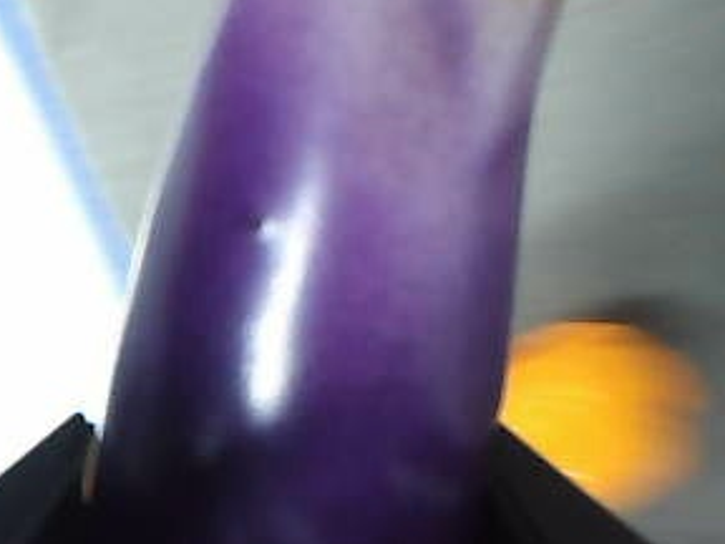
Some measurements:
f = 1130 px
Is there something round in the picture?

Yes, there is a round orange object on the right side.

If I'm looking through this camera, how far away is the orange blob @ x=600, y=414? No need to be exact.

0.28 m

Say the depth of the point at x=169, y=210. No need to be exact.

0.10 m

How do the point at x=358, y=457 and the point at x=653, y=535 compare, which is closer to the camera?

the point at x=358, y=457

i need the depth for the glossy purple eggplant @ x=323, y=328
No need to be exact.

0.09 m

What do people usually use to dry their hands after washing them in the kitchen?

A dish towel or paper towel

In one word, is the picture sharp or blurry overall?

Blurry

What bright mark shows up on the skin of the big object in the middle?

A shiny white streak of reflected light

